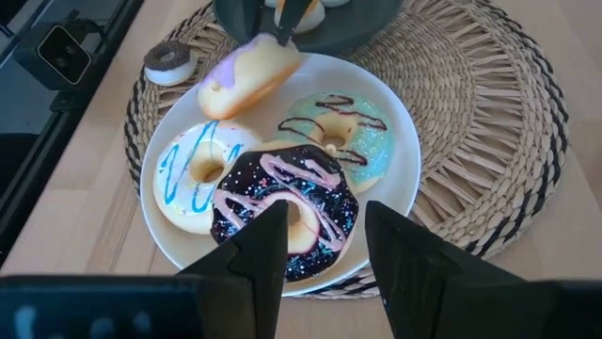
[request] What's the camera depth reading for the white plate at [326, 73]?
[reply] Approximately 25.5 centimeters.
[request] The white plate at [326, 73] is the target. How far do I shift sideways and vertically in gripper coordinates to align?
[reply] 1.2 centimeters right; 4.1 centimeters up.
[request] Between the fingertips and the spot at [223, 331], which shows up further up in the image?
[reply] The fingertips.
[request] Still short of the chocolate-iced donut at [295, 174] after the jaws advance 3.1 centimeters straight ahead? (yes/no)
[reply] Yes.
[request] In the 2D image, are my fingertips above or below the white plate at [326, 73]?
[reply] Below.
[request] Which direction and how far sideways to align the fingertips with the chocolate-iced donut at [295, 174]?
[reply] 1.2 centimeters left.
